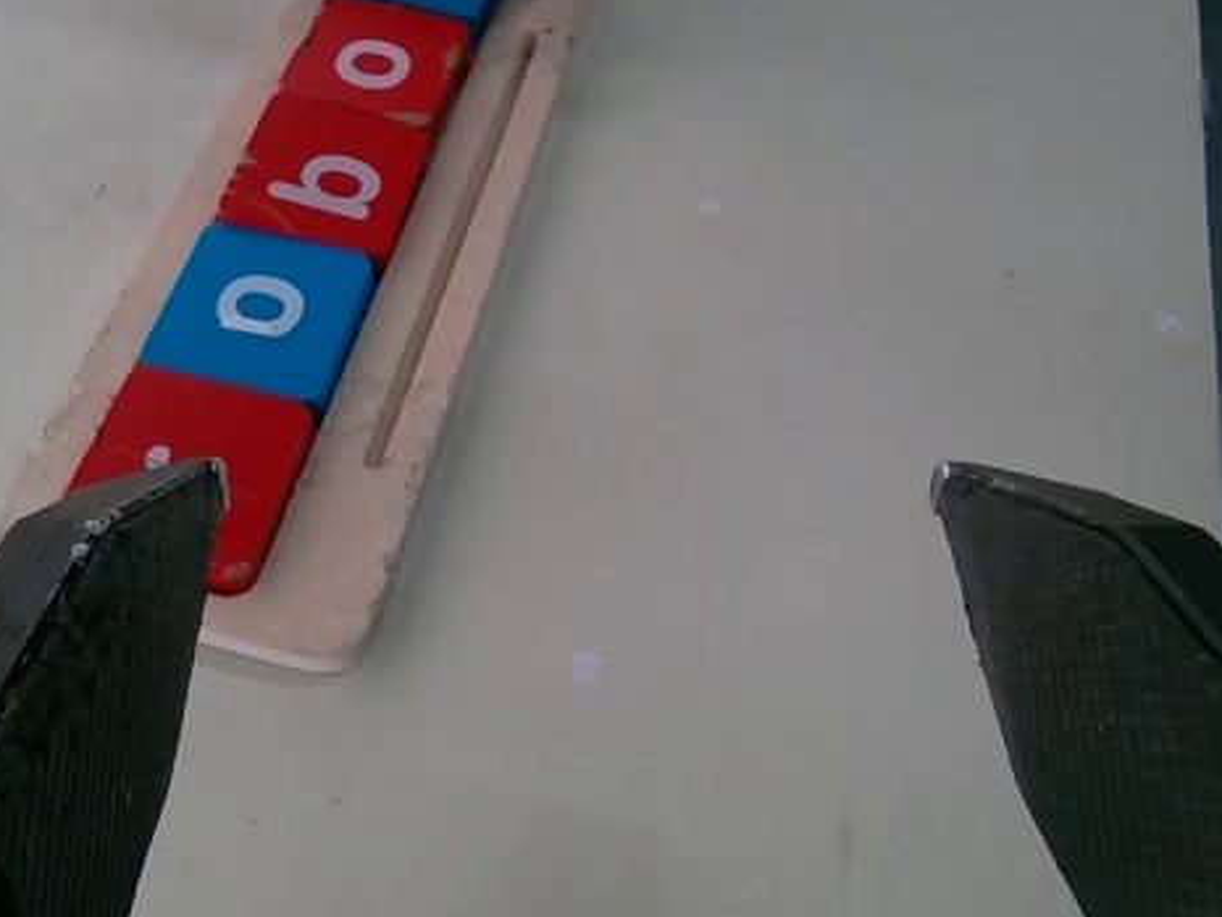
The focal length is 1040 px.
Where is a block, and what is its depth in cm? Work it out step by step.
Location: (264, 311)
Opposite edges: (174, 288), (354, 336)
Apparent span = sqrt((354 - 174)**2 + (336 - 288)**2) = 186 px
Actual span ~ 3.3 cm
Distance from the camera = focal length * actual span / apparent span = 1040 * 3.3 / 186 = 18.5 cm
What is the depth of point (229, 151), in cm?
20.9
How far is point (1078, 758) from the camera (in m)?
0.08
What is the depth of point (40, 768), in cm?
6.4
